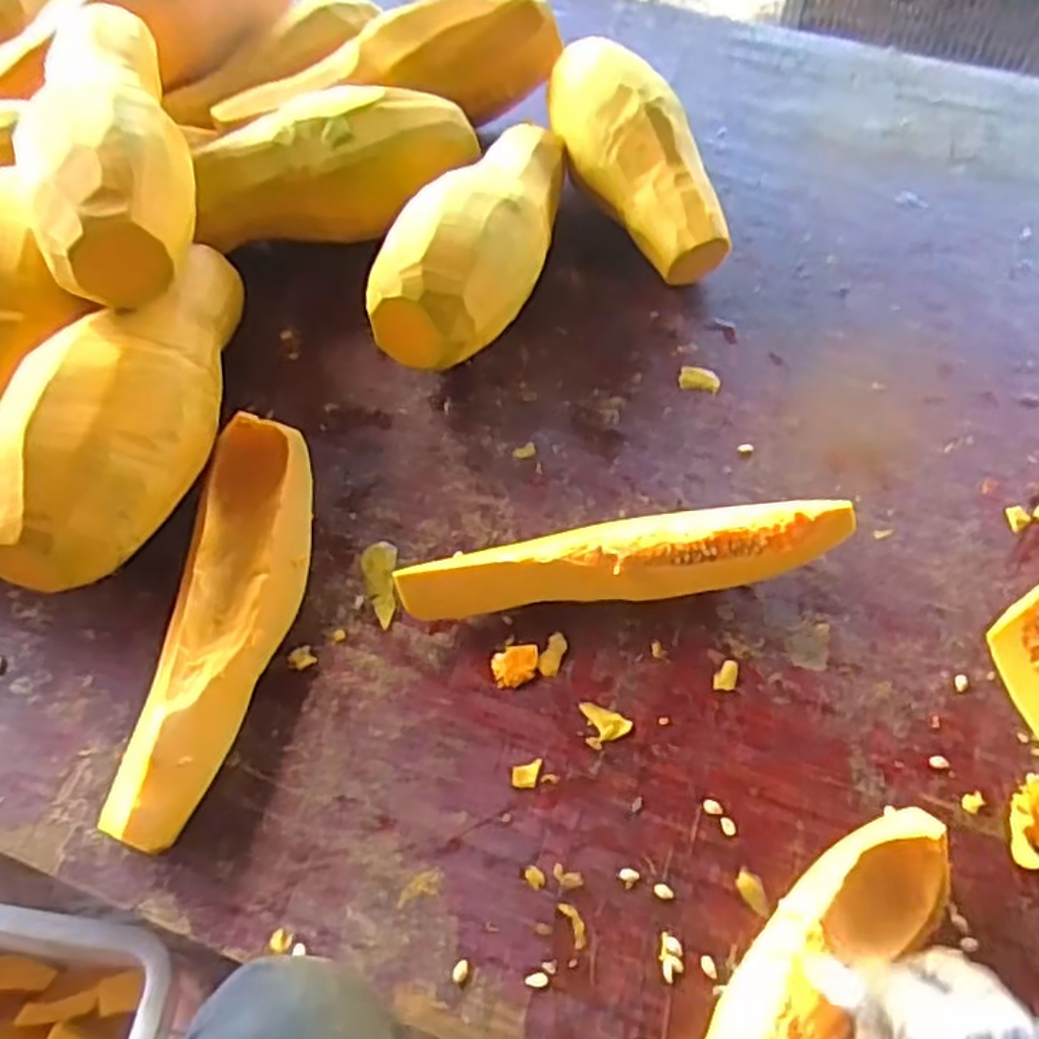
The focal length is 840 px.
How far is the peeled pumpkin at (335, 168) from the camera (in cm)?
74.9
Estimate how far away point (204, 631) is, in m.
0.56
